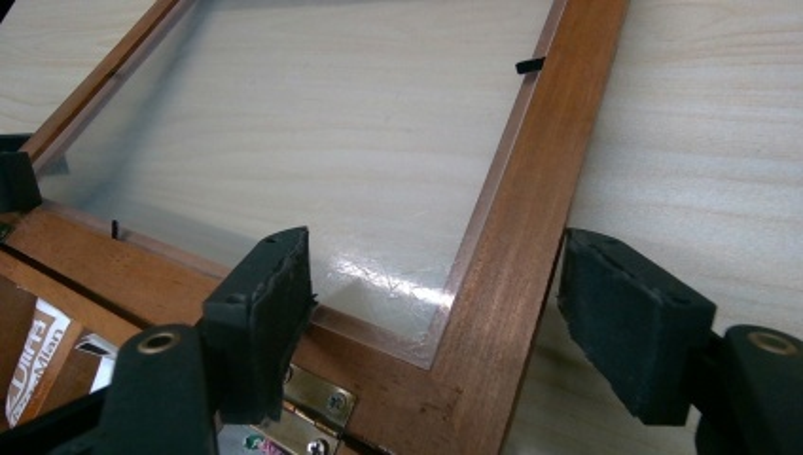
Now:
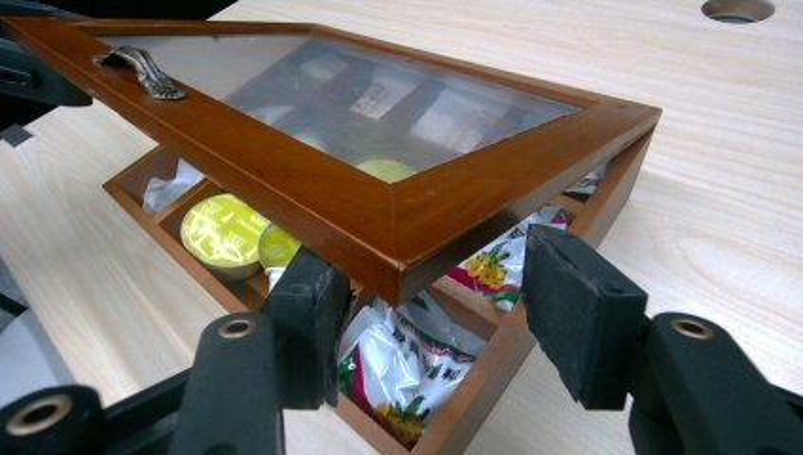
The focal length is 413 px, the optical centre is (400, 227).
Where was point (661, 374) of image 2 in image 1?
on the gripper
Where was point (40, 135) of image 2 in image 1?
out of view
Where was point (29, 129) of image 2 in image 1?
out of view
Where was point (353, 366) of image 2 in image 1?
out of view
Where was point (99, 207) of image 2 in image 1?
out of view
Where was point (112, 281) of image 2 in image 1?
out of view
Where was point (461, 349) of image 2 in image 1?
out of view
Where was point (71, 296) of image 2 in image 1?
out of view
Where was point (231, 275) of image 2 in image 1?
out of view
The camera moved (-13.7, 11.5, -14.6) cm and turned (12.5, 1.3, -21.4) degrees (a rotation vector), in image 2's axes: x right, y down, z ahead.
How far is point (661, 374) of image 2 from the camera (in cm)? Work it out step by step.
In image 1: it moves with the camera, so can't triangulate
Depth ≈ 5.9 cm
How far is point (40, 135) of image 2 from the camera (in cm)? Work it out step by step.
In image 1: out of view, so can't triangulate
Depth ≈ 42.2 cm
